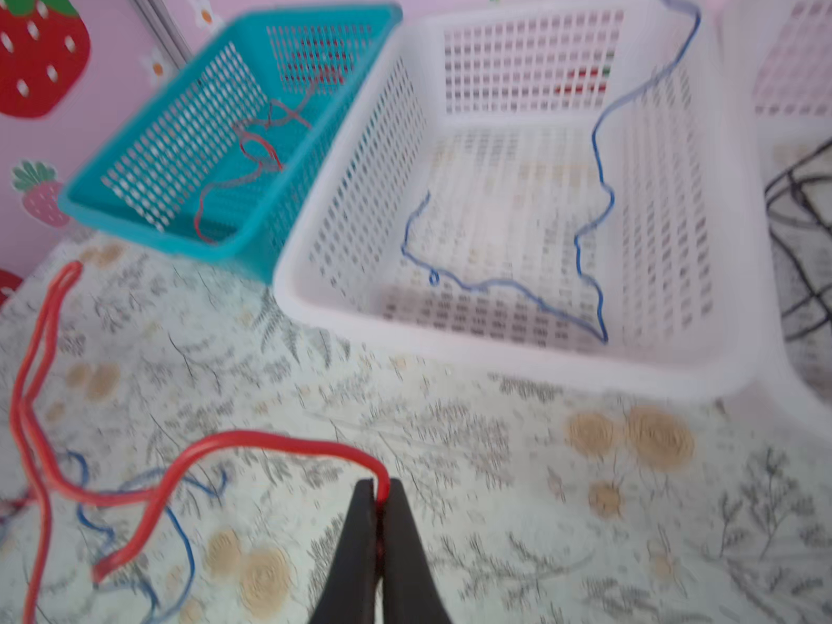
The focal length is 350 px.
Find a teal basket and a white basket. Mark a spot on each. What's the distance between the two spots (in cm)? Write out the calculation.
Teal basket: at (131, 195), depth ≈ 41.2 cm
White basket: at (444, 131), depth ≈ 42.6 cm
Offset in the image plane ≈ 37.4 cm
Depth offset = 42.6 - 41.2 = 1.4 cm
Total distance = sqrt(offset in the image plane^2 + depth offset^2) = sqrt(37.4^2 + 1.4^2) = 37.4 cm
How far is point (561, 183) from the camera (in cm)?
34.8
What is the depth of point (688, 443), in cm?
23.4
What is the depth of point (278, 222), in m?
0.31
